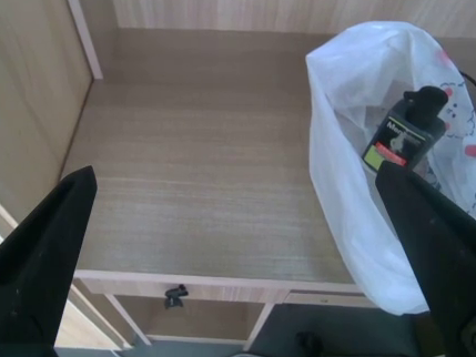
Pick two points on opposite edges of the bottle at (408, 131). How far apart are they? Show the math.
Real size ≈ 6.2 cm
Opposite edges: (387, 113), (429, 149)
Size in pixels = √((429 − 387)² + (149 − 113)²) = 55 px
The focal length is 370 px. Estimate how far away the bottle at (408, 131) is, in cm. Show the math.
Distance = focal length × real size ÷ size in pixels = 370 × 6.2 ÷ 55 = 41.7 cm
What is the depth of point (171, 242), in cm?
43.3
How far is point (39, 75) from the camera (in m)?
0.423
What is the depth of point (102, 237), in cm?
43.6
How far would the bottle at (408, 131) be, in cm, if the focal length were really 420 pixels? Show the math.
Distance = focal length × real size ÷ size in pixels = 420 × 6.2 ÷ 55 = 47.3 cm
